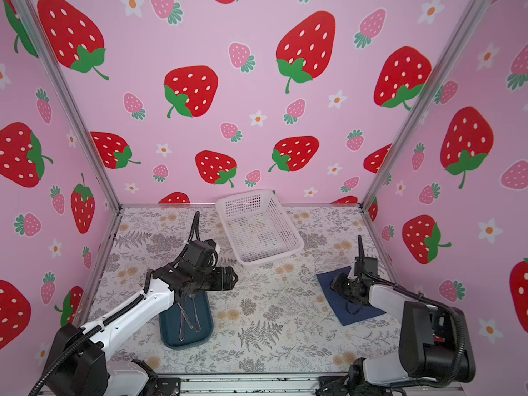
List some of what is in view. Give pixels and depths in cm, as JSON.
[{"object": "silver metal fork", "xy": [184, 318], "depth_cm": 89.1}, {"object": "white perforated plastic basket", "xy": [259, 231], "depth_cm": 113.8}]
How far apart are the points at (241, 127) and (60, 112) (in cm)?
62.9
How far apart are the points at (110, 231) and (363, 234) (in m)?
1.15
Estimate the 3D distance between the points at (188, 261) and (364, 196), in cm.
99.6
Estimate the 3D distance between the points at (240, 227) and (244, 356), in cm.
52.5
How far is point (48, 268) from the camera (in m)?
0.80
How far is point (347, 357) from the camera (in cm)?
81.6
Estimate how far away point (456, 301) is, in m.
0.77
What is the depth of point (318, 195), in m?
1.25
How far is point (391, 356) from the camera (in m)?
0.55
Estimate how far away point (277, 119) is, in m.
0.97
